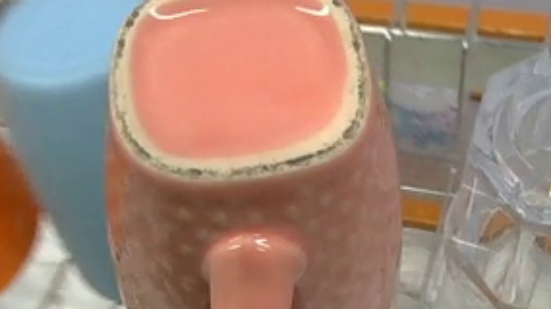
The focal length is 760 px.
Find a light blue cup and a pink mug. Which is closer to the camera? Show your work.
Light blue cup: at (53, 41), depth ≈ 22.3 cm
Pink mug: at (252, 147), depth ≈ 11.7 cm
Comparison: 11.7 < 22.3
Closer: pink mug
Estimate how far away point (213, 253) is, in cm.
12.2
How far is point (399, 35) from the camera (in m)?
0.317
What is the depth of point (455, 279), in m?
0.253
